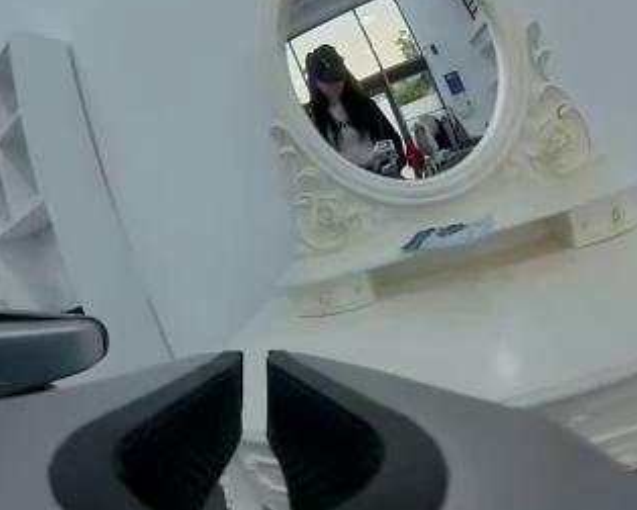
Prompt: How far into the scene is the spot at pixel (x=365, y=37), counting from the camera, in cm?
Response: Close to 57.2 cm.

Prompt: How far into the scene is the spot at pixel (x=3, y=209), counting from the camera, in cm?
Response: Close to 95.7 cm.

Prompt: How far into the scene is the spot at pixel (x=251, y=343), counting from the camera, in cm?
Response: Close to 61.5 cm.

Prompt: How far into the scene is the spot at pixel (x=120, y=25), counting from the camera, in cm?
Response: Close to 69.1 cm.

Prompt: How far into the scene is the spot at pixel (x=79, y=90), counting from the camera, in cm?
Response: Close to 80.9 cm.

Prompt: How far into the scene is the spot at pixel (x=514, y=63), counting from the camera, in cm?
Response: Close to 49.5 cm.

